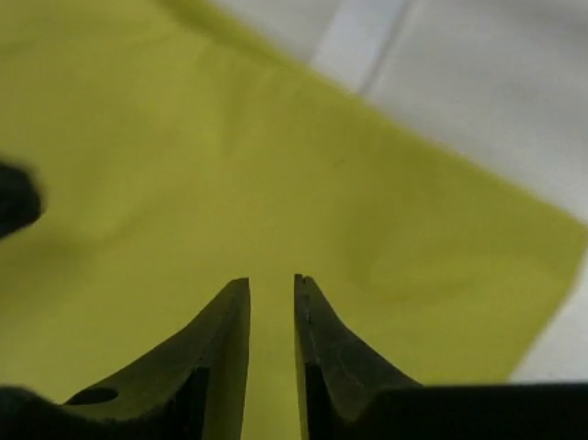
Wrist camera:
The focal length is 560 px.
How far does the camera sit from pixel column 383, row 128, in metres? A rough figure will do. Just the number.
0.23
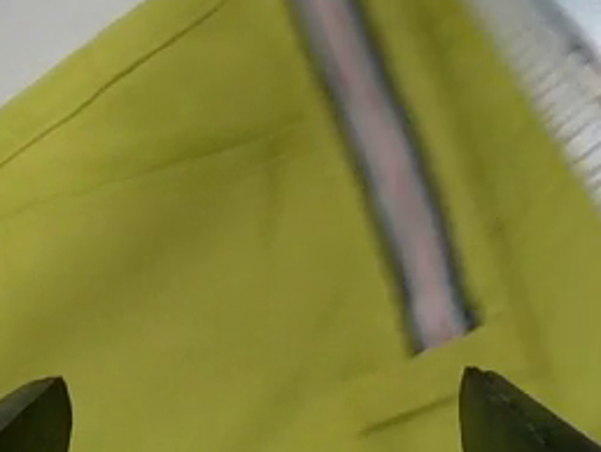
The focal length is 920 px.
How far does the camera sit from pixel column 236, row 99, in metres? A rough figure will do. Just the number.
0.27
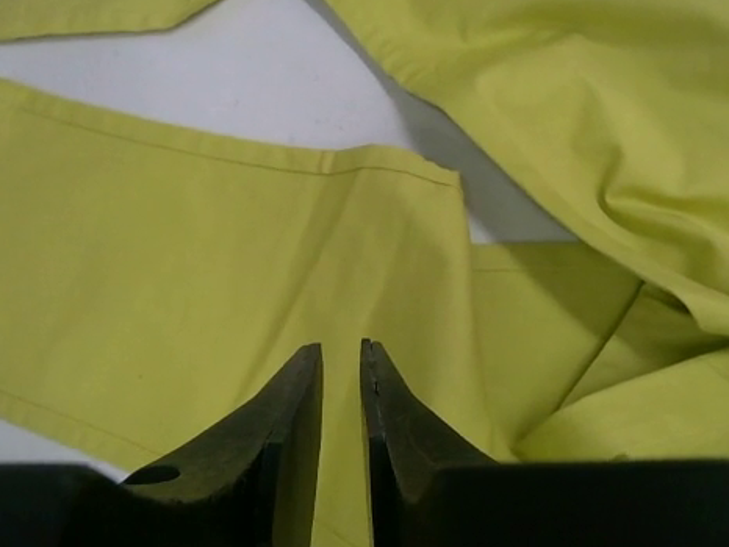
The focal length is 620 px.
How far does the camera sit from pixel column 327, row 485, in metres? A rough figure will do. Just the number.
0.27
